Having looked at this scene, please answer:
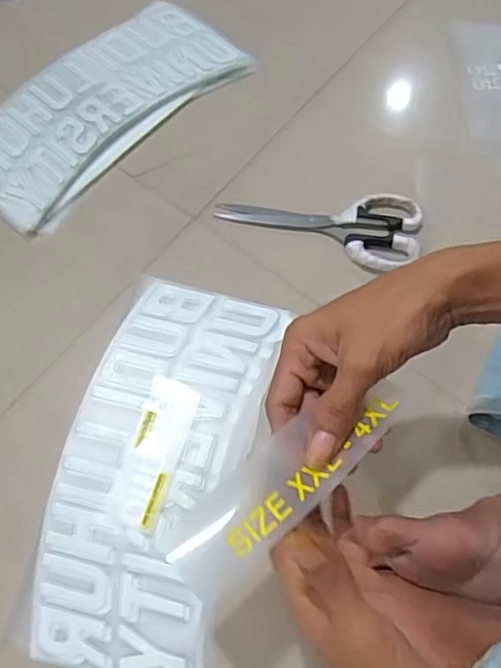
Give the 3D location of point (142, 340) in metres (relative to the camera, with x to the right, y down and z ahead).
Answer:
(-0.097, 0.006, 0.521)

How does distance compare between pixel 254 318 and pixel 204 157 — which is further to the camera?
pixel 204 157

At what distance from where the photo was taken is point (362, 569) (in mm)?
354

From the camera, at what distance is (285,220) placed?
576 mm

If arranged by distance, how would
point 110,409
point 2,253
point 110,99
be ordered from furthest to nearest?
point 110,99 > point 2,253 > point 110,409

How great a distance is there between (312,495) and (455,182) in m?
0.398

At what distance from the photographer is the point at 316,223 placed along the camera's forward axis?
1.878 ft

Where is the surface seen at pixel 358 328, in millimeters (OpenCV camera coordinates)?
(60, -3, 325)

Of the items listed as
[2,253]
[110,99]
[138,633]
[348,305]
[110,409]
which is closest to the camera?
[348,305]

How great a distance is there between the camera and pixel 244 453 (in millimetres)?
488

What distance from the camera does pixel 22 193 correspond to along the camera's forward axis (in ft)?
1.873

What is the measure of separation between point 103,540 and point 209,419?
0.127 m

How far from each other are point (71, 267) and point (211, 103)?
24.3 centimetres

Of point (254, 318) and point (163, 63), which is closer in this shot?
point (254, 318)

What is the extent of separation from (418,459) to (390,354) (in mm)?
210

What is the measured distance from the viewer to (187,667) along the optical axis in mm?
420

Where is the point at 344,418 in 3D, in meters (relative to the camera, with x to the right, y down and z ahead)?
(0.052, 0.047, 0.322)

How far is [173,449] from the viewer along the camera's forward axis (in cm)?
48.2

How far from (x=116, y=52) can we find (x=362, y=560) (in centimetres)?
58.1

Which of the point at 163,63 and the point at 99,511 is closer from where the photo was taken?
the point at 99,511

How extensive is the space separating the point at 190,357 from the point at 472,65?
471 mm

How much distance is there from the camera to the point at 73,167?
582 millimetres

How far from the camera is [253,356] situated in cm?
52.0
